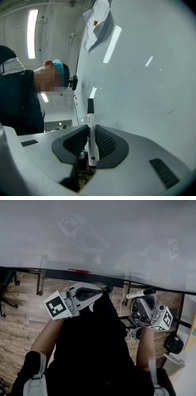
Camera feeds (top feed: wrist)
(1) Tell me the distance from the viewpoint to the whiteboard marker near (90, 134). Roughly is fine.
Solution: 10 cm
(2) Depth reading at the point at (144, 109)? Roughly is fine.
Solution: 9 cm
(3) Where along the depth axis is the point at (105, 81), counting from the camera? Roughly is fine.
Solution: 18 cm
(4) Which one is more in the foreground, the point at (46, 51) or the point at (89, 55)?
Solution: the point at (89, 55)
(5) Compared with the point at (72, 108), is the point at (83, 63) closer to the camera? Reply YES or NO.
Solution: YES
